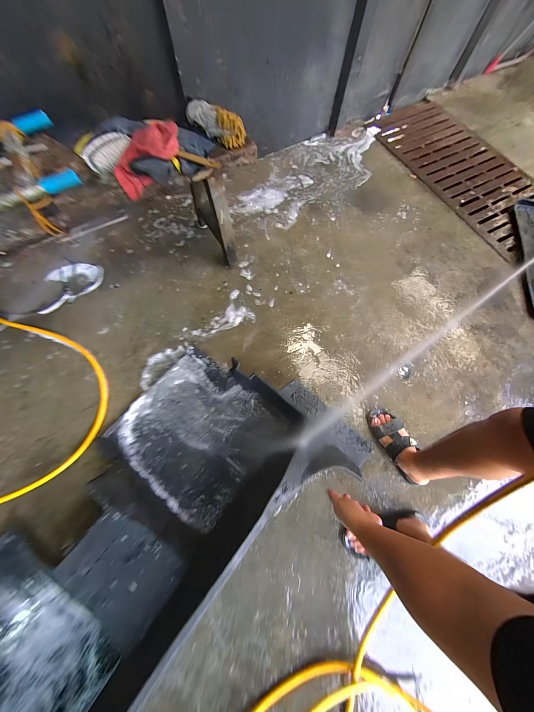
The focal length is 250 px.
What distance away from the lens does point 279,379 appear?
38.71 inches

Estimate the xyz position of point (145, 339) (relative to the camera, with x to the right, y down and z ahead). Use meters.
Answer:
(-0.500, -0.070, 1.018)

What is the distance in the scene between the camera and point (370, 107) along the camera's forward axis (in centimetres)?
170.5

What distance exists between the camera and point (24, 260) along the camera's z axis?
1169mm

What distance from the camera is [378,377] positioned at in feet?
3.287

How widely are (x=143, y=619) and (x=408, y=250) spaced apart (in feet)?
5.738

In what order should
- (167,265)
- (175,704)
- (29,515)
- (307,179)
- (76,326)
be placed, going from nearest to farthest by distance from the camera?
(175,704)
(29,515)
(76,326)
(167,265)
(307,179)

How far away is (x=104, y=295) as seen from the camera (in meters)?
1.096

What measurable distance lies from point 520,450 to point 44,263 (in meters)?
1.778

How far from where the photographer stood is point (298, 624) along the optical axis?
0.743 metres

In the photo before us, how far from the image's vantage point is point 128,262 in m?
1.174

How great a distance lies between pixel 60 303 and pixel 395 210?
1.731 meters

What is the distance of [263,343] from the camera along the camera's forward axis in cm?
103.1

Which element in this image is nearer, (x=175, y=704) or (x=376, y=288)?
(x=175, y=704)

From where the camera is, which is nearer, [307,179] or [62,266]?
[62,266]

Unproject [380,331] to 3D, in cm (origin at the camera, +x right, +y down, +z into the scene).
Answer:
(49.2, -10.6, 107.0)

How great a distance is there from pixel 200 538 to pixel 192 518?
2.56 inches

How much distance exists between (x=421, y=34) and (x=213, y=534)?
109.42 inches

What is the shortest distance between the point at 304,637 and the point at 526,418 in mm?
848

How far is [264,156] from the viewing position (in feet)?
4.627

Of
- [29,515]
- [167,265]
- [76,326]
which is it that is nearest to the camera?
[29,515]

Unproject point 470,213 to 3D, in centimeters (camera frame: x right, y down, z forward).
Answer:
(114.5, -80.6, 139.1)
